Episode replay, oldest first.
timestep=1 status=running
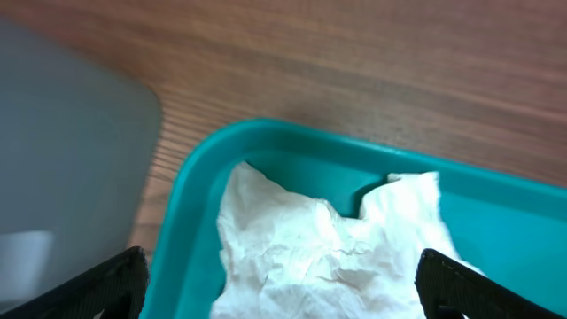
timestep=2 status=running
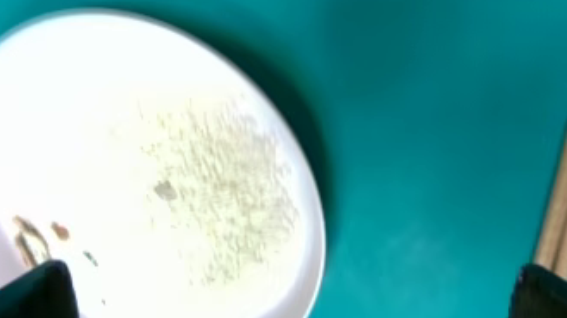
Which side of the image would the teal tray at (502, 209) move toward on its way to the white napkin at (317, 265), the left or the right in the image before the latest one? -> left
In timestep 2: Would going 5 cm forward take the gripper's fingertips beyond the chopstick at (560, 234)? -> no
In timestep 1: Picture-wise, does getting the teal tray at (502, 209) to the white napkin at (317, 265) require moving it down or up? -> down
